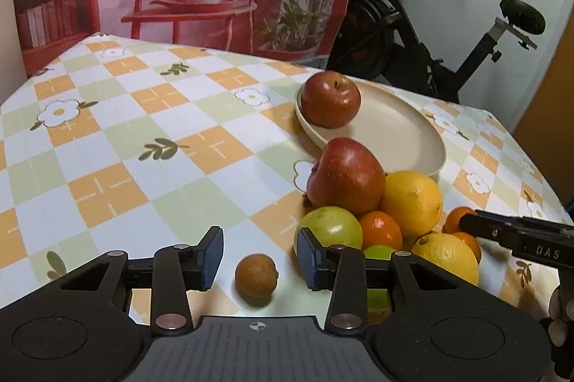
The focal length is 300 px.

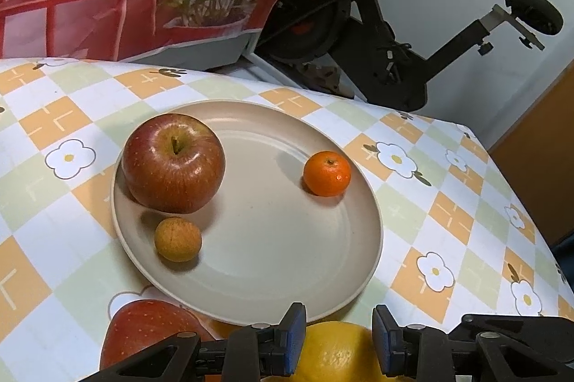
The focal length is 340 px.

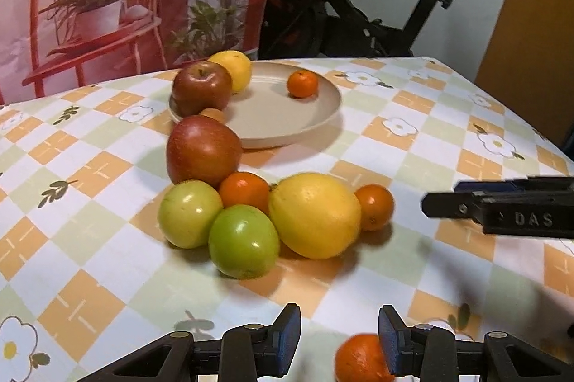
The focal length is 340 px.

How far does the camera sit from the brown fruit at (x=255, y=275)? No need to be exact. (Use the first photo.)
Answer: 17 centimeters
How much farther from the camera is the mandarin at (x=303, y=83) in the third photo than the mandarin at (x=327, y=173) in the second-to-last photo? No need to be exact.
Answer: 11 centimeters
